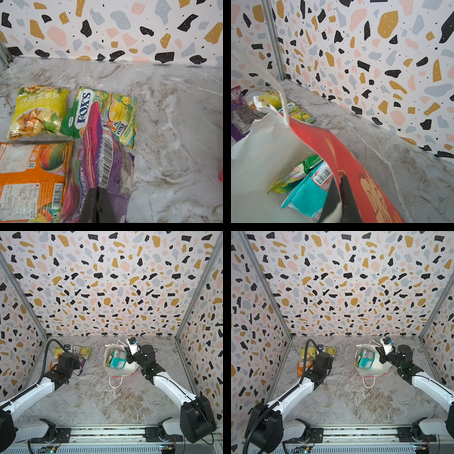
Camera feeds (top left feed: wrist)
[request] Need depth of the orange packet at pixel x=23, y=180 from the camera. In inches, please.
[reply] 9.1 in
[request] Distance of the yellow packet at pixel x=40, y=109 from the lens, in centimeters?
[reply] 29.3 cm
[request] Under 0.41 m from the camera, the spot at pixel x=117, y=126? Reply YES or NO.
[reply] YES
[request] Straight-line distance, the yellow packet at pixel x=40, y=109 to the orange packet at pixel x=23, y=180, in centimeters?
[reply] 12.6 cm
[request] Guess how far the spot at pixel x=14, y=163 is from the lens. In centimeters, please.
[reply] 24.9 cm
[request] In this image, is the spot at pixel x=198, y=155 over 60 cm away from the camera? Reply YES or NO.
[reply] NO
